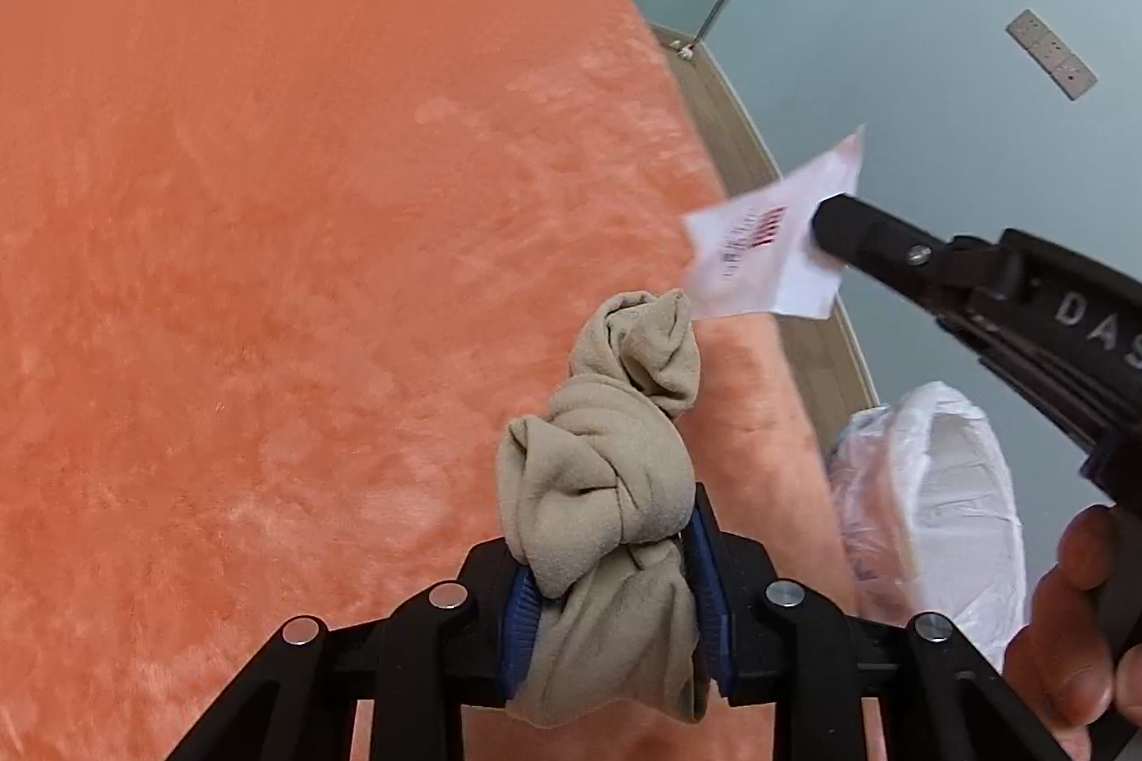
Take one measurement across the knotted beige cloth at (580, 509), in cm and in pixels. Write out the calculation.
True span ≈ 4.1 cm
Edge pixels: (499, 511), (693, 507)
Span in pixels = √((693 - 499)² + (511 - 507)²) = 194 px
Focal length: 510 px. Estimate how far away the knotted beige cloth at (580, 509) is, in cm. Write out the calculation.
Depth = focal length · true span / span in pixels = 510 · 4.1 / 194 = 10.8 cm
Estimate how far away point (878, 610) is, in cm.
26.0
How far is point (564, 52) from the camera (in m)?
0.389
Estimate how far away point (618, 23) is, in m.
0.476
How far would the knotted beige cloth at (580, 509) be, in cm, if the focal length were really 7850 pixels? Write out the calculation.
Depth = focal length · true span / span in pixels = 7850 · 4.1 / 194 = 165.9 cm
